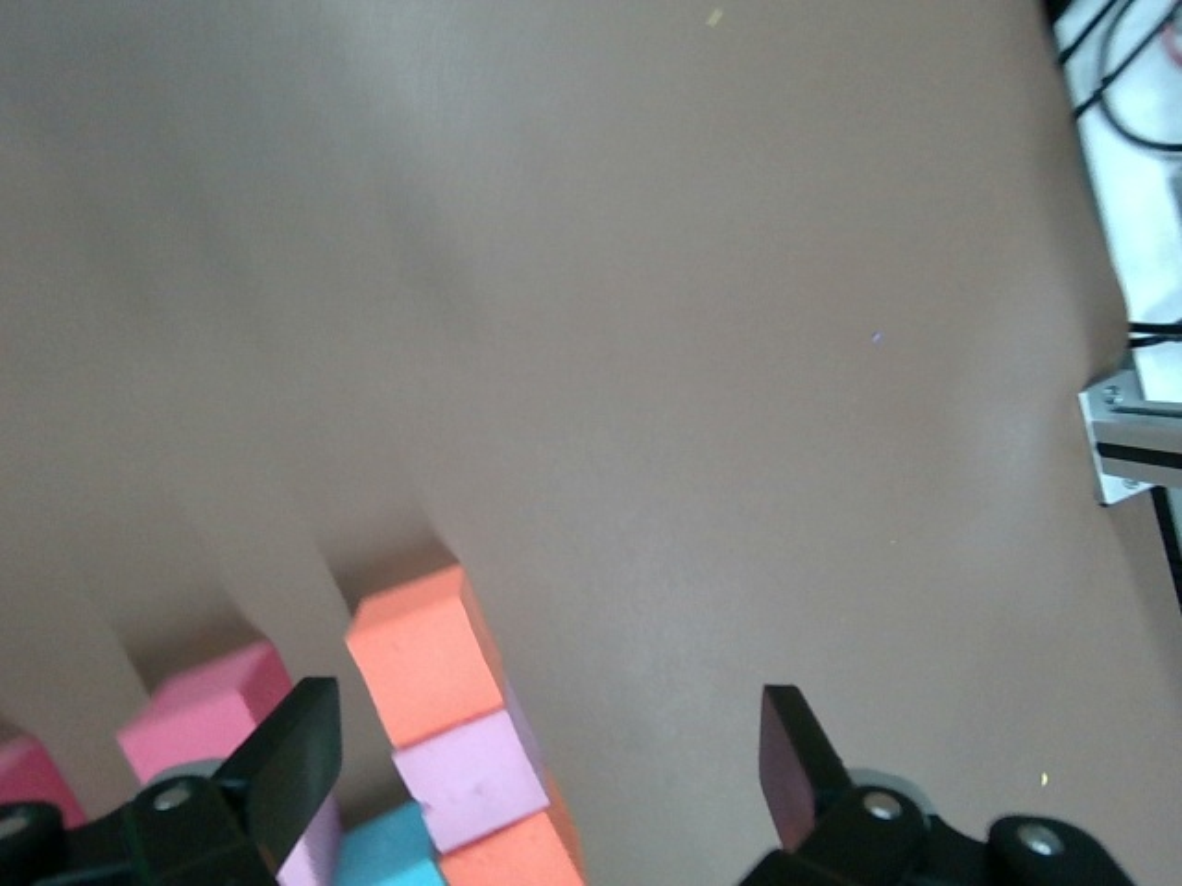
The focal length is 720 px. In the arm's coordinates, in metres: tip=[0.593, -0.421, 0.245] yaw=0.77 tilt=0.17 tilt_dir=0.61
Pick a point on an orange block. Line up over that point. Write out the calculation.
Orange block: at (420, 641)
Where the gripper would land: (506, 511)
Error right in the picture ≈ -0.046 m
Error up in the picture ≈ -0.052 m
Picture right, in the arm's axes = (cos(yaw), sin(yaw)) = (cos(0.77), sin(0.77)) = (0.718, 0.696)
Picture up, in the arm's axes = (-sin(yaw), cos(yaw)) = (-0.696, 0.718)
Move = error right × picture right + error up × picture up = -0.046 × (0.718, 0.696) + (-0.052) × (-0.696, 0.718) = (0.003, -0.069) m
New position = tip + move = (0.593, -0.421) + (0.003, -0.069) = (0.596, -0.490) m
Length of the move = √(0.003² + (-0.069)²) = 0.069 m
Lined up already (within 0.02 m)? 0.069 ≥ 0.02, so no
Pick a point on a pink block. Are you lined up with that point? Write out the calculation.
Pink block: at (211, 706)
Where the gripper would land: (506, 511)
Error right in the picture ≈ -0.146 m
Error up in the picture ≈ -0.077 m
Picture right, in the arm's axes = (cos(yaw), sin(yaw)) = (cos(0.77), sin(0.77)) = (0.718, 0.696)
Picture up, in the arm's axes = (-sin(yaw), cos(yaw)) = (-0.696, 0.718)
Move = error right × picture right + error up × picture up = -0.146 × (0.718, 0.696) + (-0.077) × (-0.696, 0.718) = (-0.051, -0.157) m
New position = tip + move = (0.593, -0.421) + (-0.051, -0.157) = (0.542, -0.578) m
Length of the move = √((-0.051)² + (-0.157)²) = 0.165 m
Lined up (within 0.02 m)? 0.165 ≥ 0.02, so no
